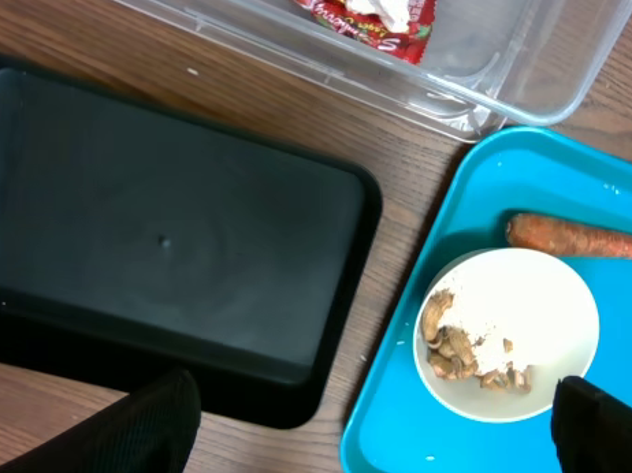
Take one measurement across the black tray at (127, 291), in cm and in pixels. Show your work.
Actual size ≈ 18.7 cm
Opposite edges: (80, 379), (164, 112)
Apparent size = √((164 − 80)² + (379 − 112)²) = 280 px
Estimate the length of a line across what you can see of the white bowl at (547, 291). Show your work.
Actual size ≈ 11.7 cm
Opposite edges: (415, 335), (598, 335)
Apparent size = 598 − 415 = 183 px
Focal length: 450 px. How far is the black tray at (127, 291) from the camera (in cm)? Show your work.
Depth = focal length × actual size / apparent size = 450 × 18.7 / 280 = 30.1 cm
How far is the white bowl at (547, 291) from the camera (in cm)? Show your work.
Depth = focal length × actual size / apparent size = 450 × 11.7 / 183 = 28.8 cm
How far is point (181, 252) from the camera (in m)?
0.31
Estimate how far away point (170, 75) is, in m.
0.28
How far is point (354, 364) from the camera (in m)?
0.34
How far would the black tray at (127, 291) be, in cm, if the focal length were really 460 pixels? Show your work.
Depth = focal length × actual size / apparent size = 460 × 18.7 / 280 = 30.7 cm
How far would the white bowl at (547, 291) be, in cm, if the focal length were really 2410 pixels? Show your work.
Depth = focal length × actual size / apparent size = 2410 × 11.7 / 183 = 154.1 cm
